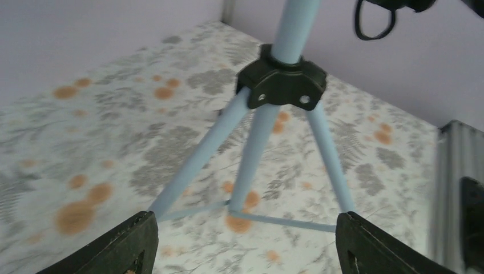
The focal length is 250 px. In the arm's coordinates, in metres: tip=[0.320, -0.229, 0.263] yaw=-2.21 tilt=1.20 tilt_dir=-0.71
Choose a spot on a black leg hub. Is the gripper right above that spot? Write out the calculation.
Black leg hub: at (283, 84)
Spot straight below the gripper: below the picture
Gap right in the picture ≈ 0.027 m
Gap up in the picture ≈ 0.102 m
Picture right, in the arm's axes = (cos(yaw), sin(yaw)) = (cos(-2.21), sin(-2.21)) = (-0.597, -0.803)
Picture up, in the arm's axes = (-sin(yaw), cos(yaw)) = (0.803, -0.597)
Move = gap right × picture right + gap up × picture up = 0.027 × (-0.597, -0.803) + 0.102 × (0.803, -0.597) = (0.066, -0.083) m
New position = tip + move = (0.320, -0.229) + (0.066, -0.083) = (0.386, -0.312) m
Length of the move = √(0.066² + (-0.083)²) = 0.106 m
Lined up (within 0.02 m)? 0.106 ≥ 0.02, so no
